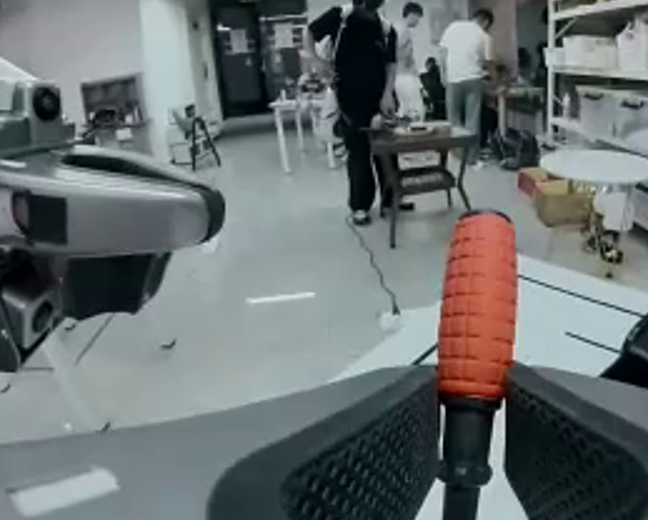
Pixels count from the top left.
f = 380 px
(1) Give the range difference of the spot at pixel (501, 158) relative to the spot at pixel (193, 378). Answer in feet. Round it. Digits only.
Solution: 6
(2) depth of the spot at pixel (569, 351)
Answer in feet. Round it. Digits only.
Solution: 1
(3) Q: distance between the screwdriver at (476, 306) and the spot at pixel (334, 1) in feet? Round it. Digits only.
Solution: 21
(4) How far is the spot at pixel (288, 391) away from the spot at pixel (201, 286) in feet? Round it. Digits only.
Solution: 3
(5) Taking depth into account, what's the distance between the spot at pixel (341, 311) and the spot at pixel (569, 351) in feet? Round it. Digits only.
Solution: 5
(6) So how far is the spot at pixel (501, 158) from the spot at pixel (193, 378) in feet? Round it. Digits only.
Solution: 11
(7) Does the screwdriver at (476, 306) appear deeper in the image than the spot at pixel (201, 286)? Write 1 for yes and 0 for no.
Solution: 0
